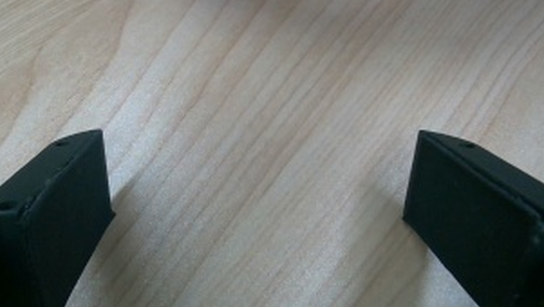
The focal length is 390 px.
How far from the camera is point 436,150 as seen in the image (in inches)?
3.32

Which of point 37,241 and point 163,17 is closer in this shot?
point 37,241

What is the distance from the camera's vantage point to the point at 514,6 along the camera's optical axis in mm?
146

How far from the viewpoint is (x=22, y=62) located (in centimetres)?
11.6

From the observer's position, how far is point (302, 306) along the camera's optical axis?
0.311ft

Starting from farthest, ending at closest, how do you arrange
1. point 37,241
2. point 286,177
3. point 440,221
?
point 286,177 > point 440,221 > point 37,241

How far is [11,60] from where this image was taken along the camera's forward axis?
11.6cm

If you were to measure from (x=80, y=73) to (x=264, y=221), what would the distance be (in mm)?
73

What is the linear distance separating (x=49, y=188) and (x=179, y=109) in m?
0.055

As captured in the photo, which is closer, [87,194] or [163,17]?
[87,194]

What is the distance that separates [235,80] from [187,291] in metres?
0.063

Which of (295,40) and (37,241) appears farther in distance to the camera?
(295,40)

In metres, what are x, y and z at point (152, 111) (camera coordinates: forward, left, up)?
(0.113, 0.035, 0.013)

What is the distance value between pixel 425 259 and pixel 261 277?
0.042 m

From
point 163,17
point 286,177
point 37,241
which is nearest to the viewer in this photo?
point 37,241

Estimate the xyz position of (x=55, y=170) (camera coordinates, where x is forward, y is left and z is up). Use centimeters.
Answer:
(6.9, 4.0, -0.3)

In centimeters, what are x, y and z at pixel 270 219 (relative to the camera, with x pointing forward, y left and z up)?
(10.3, 0.1, -1.7)

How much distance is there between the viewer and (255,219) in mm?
103

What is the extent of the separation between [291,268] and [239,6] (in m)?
0.088

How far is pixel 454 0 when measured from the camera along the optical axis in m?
0.145

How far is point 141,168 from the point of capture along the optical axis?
10.5 cm

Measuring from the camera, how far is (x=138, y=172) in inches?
4.11

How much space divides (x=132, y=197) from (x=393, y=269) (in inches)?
2.71
